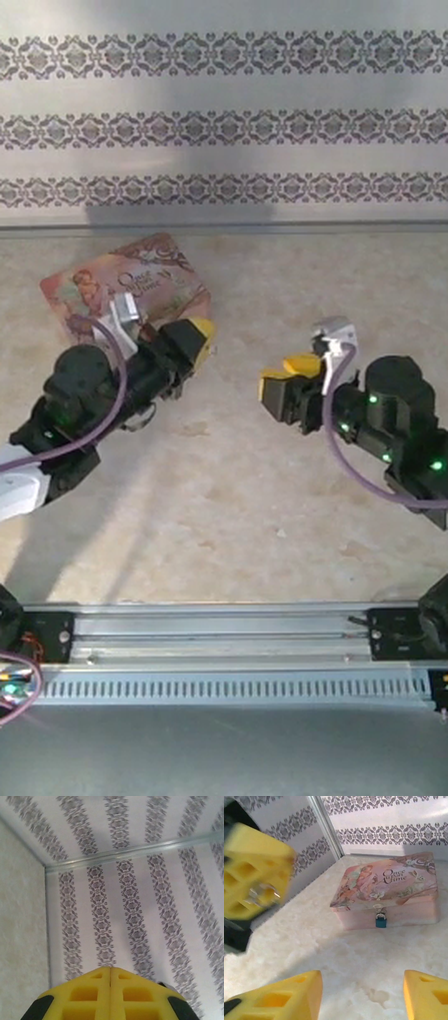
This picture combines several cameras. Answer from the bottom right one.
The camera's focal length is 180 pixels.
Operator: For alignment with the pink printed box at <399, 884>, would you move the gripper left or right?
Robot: Right
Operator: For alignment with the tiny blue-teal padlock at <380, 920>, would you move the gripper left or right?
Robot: Right
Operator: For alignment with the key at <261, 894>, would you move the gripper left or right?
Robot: Left
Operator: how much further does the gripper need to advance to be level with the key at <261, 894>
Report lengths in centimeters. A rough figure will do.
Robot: 5 cm
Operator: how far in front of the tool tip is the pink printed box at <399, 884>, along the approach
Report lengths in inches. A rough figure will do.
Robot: 13 in
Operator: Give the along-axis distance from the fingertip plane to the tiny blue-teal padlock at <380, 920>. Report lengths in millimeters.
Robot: 297 mm
